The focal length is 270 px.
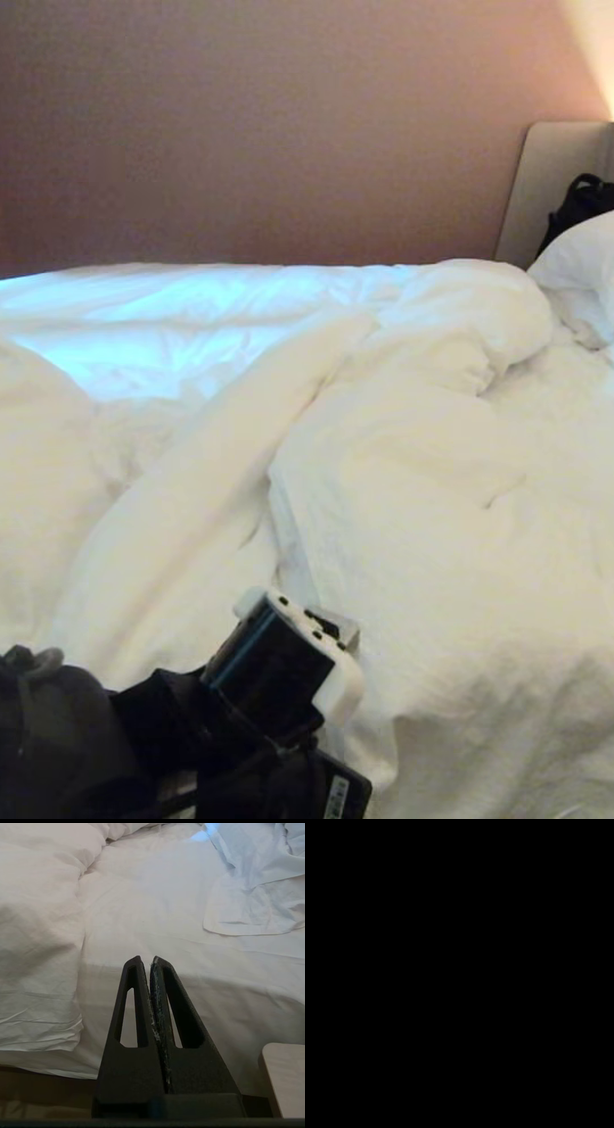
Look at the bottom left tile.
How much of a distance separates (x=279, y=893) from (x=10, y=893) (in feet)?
1.295

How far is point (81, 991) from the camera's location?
386 millimetres

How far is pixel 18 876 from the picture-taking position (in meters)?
0.359

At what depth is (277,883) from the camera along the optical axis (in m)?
0.442

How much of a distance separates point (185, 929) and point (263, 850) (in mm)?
237

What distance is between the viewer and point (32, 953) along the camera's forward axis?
34.5cm

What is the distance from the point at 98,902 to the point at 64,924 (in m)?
0.117

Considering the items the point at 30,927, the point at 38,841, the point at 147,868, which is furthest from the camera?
the point at 147,868

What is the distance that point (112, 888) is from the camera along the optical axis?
526mm

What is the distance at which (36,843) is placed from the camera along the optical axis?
42.5cm

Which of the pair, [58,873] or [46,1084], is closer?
[58,873]

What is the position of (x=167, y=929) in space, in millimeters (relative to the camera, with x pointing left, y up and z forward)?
(-22, 71, 421)

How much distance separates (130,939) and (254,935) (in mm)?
184

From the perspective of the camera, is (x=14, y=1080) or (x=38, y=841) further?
(x=14, y=1080)

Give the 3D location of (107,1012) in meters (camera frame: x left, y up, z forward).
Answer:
(0.069, -0.056, 0.398)

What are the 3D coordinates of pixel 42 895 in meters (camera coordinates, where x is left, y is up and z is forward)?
(0.154, 0.112, 0.366)

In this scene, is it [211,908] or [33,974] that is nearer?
[33,974]

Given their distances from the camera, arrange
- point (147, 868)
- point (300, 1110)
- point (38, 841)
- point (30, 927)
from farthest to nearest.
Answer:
point (147, 868), point (38, 841), point (30, 927), point (300, 1110)

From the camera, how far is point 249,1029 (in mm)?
394

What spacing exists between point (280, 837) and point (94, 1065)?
516mm

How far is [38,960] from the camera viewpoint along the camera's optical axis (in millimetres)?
352

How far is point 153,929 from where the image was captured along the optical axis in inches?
16.51

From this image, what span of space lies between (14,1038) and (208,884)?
451 mm
